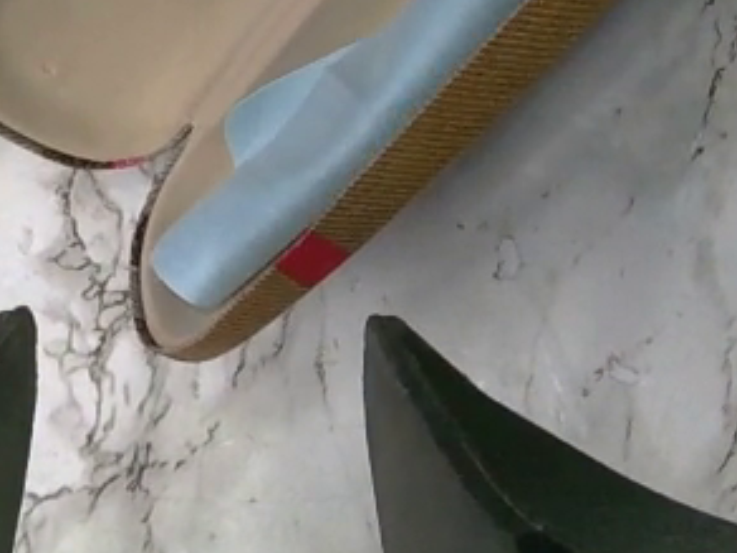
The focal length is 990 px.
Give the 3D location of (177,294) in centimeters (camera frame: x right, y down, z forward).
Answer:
(-3.8, 0.3, 19.3)

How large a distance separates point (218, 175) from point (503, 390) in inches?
2.87

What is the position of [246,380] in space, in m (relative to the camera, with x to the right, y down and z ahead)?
(-0.029, 0.024, 0.230)

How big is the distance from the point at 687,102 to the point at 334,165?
2.62 inches

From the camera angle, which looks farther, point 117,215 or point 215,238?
point 117,215

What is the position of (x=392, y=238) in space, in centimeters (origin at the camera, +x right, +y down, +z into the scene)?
(0.5, -0.8, 21.2)

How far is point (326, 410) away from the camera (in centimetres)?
22.4

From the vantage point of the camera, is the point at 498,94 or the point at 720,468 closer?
the point at 498,94

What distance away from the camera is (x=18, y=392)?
5.17 inches

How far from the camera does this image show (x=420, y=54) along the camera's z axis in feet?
0.532

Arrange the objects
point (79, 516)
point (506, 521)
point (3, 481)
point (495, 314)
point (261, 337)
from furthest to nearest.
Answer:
point (79, 516)
point (261, 337)
point (495, 314)
point (3, 481)
point (506, 521)

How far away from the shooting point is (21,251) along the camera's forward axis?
24.8cm

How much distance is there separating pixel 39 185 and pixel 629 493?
19.3cm

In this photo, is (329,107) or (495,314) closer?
(329,107)

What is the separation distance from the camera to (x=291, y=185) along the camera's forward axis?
0.588 ft

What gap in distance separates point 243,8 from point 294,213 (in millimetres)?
60

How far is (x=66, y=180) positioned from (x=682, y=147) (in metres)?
0.142

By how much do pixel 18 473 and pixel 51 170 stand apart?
0.415 ft

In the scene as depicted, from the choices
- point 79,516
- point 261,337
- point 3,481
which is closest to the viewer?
point 3,481

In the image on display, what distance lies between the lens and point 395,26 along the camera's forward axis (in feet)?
0.575

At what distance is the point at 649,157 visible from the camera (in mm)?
191

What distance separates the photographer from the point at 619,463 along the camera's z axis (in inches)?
7.99

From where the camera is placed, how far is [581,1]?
0.146 m
